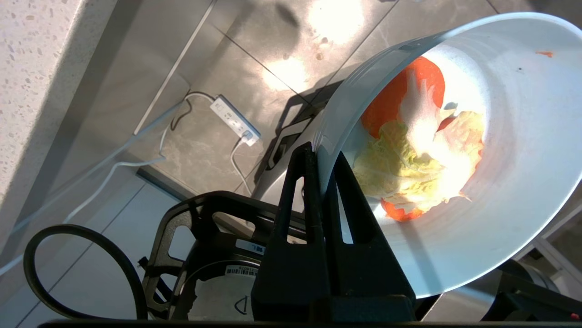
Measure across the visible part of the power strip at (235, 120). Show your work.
Actual size: about 20.9 cm
Edges: (215, 100), (256, 141)
Size in the image = sqrt((256 - 215)^2 + (141 - 100)^2) = 58 px
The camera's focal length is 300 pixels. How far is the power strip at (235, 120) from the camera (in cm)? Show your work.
Depth = focal length * actual size / size in the image = 300 * 20.9 / 58 = 108.1 cm
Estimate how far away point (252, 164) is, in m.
1.190
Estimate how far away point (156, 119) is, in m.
0.801
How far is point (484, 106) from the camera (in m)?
0.198
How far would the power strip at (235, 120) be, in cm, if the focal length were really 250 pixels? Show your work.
Depth = focal length * actual size / size in the image = 250 * 20.9 / 58 = 90.1 cm
